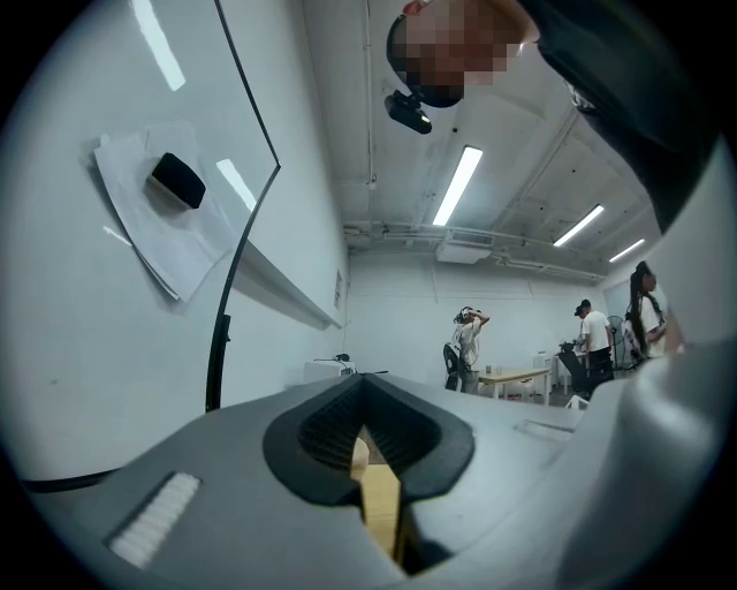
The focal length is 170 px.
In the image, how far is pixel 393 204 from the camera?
2685mm

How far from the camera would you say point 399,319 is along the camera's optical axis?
3.17 meters

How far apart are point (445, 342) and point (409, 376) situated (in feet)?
2.99

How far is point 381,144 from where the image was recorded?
5.824ft

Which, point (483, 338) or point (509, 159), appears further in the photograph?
point (483, 338)

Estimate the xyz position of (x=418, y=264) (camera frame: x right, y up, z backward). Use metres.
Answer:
(1.054, 0.623, -3.543)

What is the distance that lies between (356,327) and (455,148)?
3170mm

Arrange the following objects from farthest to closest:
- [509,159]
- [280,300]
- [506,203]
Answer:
[506,203]
[509,159]
[280,300]

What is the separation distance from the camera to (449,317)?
125.55 inches

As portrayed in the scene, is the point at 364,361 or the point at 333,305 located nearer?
the point at 333,305

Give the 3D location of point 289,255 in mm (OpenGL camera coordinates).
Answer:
(-492, 243, -1017)

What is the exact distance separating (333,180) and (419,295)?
8.133 feet

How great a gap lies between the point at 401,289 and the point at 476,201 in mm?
2113

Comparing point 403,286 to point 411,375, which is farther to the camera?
point 403,286

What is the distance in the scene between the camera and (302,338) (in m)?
1.61

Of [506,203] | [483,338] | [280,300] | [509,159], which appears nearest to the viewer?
[280,300]

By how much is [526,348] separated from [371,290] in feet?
12.16

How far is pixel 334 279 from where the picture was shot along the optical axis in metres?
2.35

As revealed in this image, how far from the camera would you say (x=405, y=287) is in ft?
11.05

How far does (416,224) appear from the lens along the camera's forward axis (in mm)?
2772

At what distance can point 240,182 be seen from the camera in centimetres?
35.8

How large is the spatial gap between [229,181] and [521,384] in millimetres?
4367

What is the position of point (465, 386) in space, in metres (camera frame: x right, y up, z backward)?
(1.183, -1.127, -1.805)
